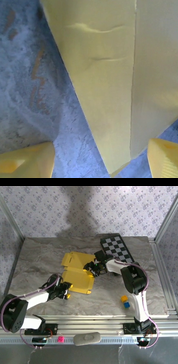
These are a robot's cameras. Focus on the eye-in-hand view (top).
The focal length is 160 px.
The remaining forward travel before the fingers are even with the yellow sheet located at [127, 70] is 19 mm.
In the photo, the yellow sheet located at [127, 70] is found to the right of the gripper.
